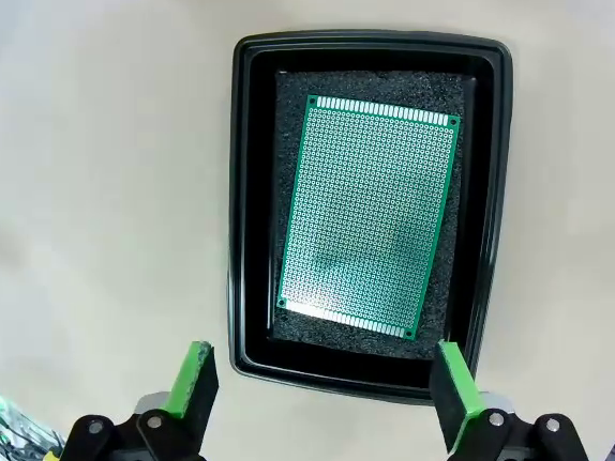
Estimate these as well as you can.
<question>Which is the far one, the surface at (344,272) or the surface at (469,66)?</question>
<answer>The surface at (344,272).</answer>
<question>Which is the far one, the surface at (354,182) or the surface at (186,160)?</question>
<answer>The surface at (186,160).</answer>
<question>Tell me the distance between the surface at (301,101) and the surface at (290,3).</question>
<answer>68 millimetres.</answer>
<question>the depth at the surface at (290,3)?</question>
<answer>207 millimetres.</answer>
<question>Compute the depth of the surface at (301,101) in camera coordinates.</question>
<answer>203 millimetres.</answer>
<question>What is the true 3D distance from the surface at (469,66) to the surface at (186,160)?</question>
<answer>178 millimetres.</answer>
